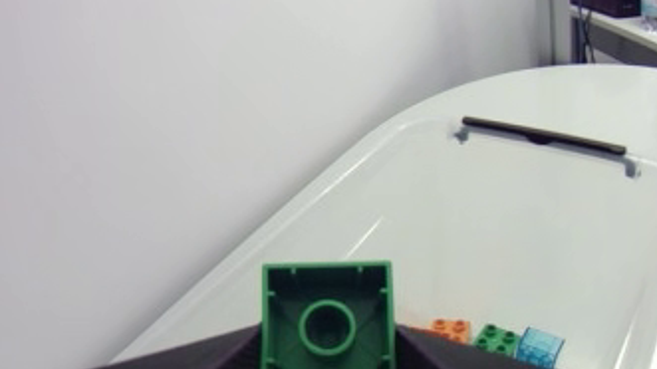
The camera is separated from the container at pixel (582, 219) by 23.8 centimeters.
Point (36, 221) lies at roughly 34.1 centimeters from the camera.
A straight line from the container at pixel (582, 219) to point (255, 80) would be 40.0 centimeters long.
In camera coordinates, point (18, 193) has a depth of 32.4 centimeters.
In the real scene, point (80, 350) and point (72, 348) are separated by 1.0 centimeters, point to point.
